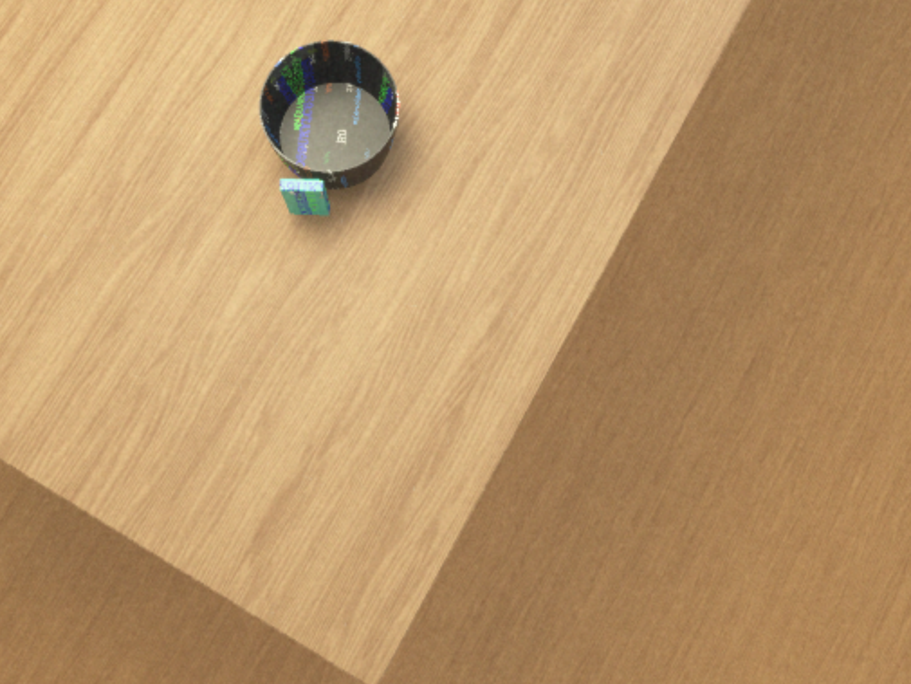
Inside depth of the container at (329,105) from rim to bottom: 0.080 m
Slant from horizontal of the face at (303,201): 90°
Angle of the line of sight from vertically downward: 9°
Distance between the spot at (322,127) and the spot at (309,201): 0.104 m
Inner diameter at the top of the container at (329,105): 0.130 m
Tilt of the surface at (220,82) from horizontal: 0°
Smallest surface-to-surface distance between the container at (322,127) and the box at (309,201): 0.008 m
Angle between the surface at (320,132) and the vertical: 90°
